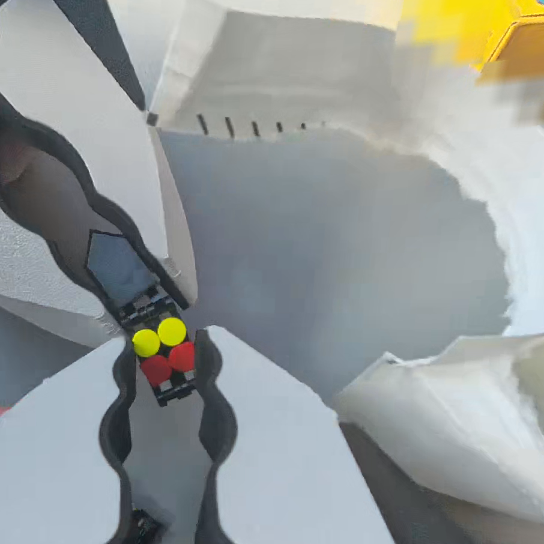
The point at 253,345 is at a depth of 19.4 centimeters.
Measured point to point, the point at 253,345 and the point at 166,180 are 7.8 centimeters apart.
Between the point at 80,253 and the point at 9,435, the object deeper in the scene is the point at 80,253.
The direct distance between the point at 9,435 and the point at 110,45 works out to 10.7 centimeters.
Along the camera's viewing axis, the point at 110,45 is 13.9 centimeters out.
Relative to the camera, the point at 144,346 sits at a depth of 13.0 centimeters.
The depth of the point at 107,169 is 13.6 centimeters.
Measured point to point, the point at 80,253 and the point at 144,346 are 9.2 centimeters apart.
